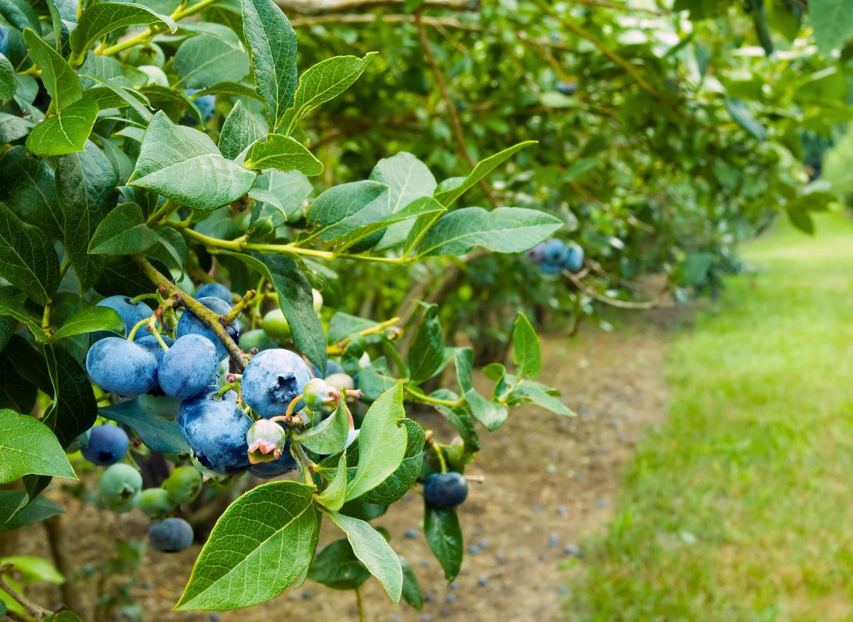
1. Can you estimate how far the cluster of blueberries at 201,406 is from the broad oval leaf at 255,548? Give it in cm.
Around 3.9 cm.
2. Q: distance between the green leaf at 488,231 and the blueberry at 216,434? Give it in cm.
8.7 cm or so.
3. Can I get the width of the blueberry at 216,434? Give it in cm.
It's about 1.8 cm across.
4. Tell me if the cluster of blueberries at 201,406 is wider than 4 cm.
yes
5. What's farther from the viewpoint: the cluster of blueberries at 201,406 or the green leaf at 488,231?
The green leaf, it's more distant.
